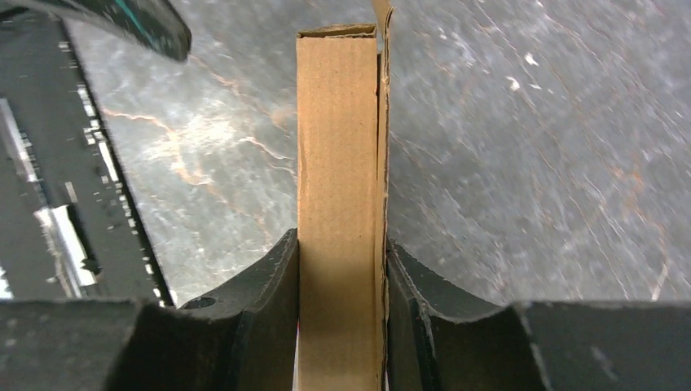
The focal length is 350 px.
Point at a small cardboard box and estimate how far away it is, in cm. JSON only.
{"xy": [341, 65], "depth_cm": 13.0}
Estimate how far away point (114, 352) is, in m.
0.031
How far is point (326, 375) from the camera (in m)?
0.129
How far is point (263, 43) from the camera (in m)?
0.287
